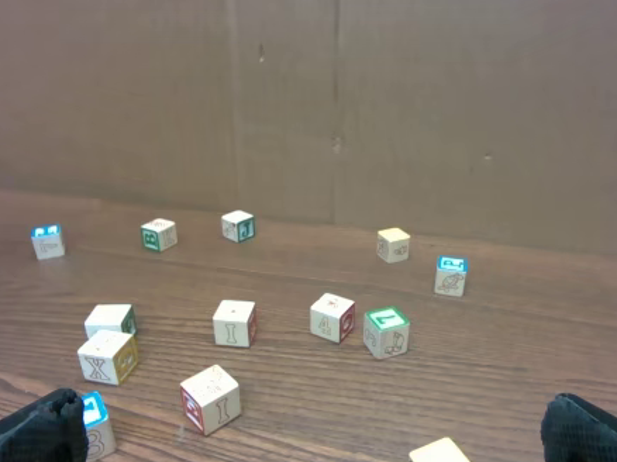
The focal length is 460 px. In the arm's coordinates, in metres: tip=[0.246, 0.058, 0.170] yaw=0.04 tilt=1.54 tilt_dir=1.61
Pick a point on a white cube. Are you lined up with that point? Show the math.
White cube: at (212, 403)
Going straight down, the gripper lands: below the image
Gap right in the image ≈ -0.076 m
Gap up in the image ≈ 0.159 m
Image right, in the arm's axes = (cos(yaw), sin(yaw)) = (cos(0.04), sin(0.04)) = (0.999, 0.040)
Image up, in the arm's axes = (-sin(yaw), cos(yaw)) = (-0.040, 0.999)
Move = gap right × image right + gap up × image up = -0.076 × (0.999, 0.040) + 0.159 × (-0.040, 0.999) = (-0.082, 0.156) m
Goal = tip + move = (0.246, 0.058) + (-0.082, 0.156) = (0.164, 0.214) m
Length of the move = √((-0.082)² + 0.156²) = 0.176 m
Lined up (within 0.02 m)? 0.176 ≥ 0.02, so no
